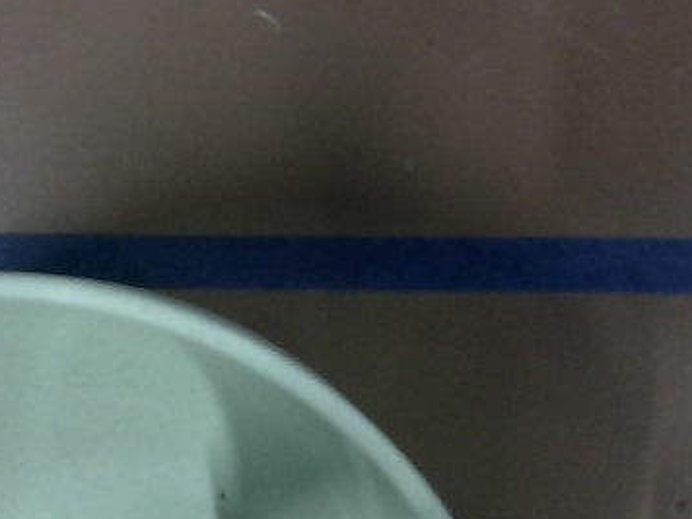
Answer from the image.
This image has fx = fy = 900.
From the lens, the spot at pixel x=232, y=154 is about 16.0 centimeters away.
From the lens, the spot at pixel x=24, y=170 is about 15.9 centimeters away.
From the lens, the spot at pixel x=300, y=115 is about 15.9 centimeters away.
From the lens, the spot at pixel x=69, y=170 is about 15.9 centimeters away.
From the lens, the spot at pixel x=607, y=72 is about 16.0 centimeters away.
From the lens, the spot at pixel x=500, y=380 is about 16.8 centimeters away.
